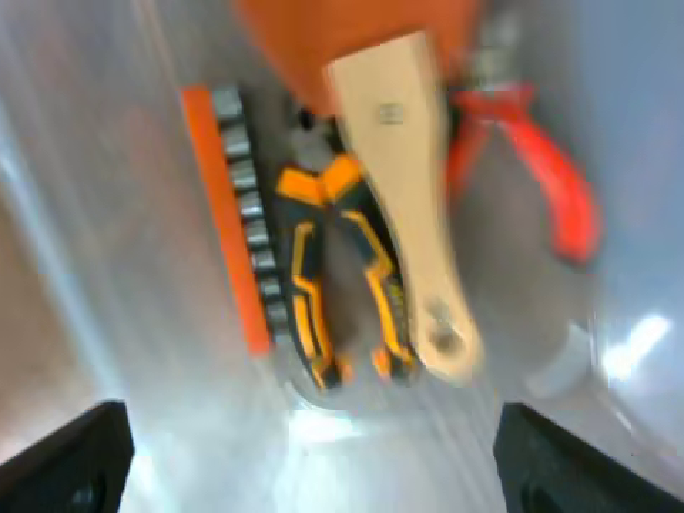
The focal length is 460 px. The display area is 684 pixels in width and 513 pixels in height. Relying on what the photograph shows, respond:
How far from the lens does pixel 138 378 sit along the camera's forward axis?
25.3 centimetres

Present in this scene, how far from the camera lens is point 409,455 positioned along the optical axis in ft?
0.860

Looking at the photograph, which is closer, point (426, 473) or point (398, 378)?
point (398, 378)

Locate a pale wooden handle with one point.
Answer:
(405, 185)

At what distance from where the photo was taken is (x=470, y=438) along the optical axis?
10.15 inches

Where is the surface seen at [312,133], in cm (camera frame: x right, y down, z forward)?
(-1.3, -5.5, 20.5)

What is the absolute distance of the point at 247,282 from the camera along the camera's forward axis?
221 millimetres

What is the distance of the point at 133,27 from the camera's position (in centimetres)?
20.0

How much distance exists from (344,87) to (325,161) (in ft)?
0.114

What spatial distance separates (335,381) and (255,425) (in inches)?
2.36

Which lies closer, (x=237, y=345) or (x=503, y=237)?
(x=503, y=237)

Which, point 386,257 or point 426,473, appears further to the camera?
point 426,473

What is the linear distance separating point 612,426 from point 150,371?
25.1 cm

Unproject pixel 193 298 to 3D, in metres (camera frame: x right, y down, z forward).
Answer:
(-0.078, 0.022, 0.238)

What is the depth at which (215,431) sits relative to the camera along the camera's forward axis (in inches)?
10.29

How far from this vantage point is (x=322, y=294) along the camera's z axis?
22.9 cm

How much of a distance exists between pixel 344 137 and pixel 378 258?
53 millimetres

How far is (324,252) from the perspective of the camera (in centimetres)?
22.6
